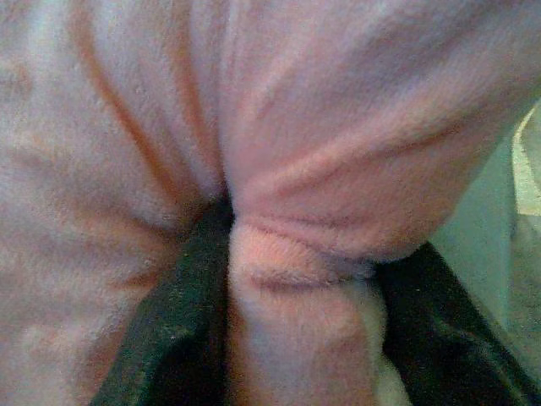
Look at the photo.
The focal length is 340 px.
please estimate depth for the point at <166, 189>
approx. 81 millimeters
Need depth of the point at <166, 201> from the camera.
approx. 82 millimeters
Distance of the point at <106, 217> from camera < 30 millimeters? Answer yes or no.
no
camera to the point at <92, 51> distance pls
approx. 73 millimeters
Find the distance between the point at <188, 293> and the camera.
approx. 64 millimeters
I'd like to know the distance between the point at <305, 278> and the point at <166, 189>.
approx. 40 millimeters
